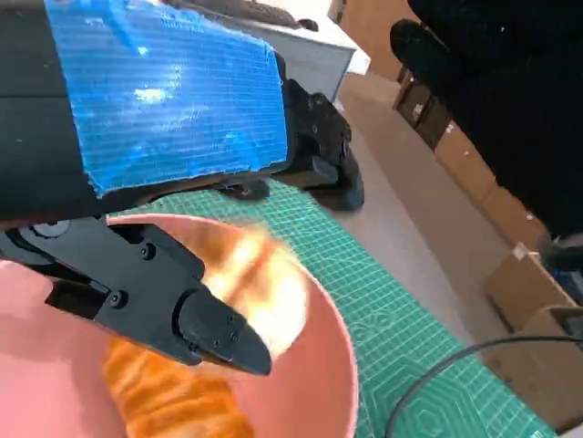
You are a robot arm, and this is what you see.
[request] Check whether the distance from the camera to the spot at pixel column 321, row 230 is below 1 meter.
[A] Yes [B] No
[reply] [A] Yes
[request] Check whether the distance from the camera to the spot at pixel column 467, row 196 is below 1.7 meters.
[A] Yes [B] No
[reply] [B] No
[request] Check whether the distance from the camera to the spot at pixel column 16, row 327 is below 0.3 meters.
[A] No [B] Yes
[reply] [B] Yes
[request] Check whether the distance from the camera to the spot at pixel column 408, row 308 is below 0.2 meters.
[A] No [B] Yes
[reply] [A] No
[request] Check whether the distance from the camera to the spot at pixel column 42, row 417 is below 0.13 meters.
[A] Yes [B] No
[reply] [B] No
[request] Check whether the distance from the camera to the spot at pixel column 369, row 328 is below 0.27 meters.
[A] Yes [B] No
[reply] [B] No
